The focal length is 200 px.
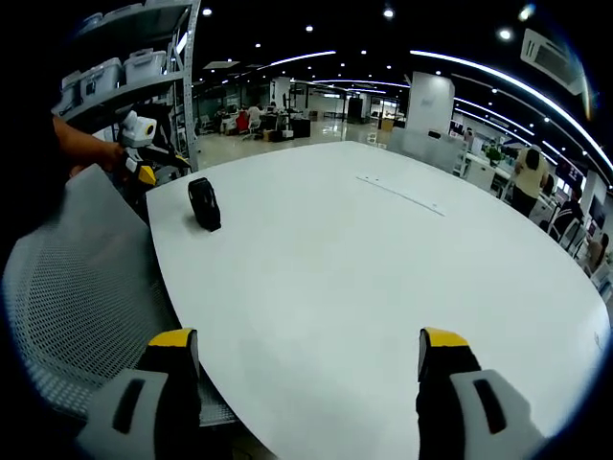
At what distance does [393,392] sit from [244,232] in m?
0.337

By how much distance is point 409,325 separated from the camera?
0.709 ft

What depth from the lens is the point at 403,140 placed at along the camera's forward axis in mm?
1046

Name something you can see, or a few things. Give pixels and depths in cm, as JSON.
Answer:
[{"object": "tape measure", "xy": [203, 204], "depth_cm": 34.0}]

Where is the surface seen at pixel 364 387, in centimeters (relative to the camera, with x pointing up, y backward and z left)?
(-15.3, -15.8, -5.5)

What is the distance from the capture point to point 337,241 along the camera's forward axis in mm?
345

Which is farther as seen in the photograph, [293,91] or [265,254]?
[293,91]

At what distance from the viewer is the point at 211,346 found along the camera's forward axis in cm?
18.4

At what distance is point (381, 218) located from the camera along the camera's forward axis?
0.415 m

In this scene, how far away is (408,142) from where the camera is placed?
102.1 centimetres

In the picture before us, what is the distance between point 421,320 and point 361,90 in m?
6.986

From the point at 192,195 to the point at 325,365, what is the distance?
1.183ft

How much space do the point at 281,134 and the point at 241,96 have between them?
107.48 inches

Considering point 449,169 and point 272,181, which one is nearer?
point 272,181

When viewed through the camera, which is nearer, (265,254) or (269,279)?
(269,279)

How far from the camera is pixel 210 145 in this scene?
4.288m

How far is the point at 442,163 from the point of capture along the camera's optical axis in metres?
0.891

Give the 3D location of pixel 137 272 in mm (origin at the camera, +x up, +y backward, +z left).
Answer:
(-56, -225, 266)
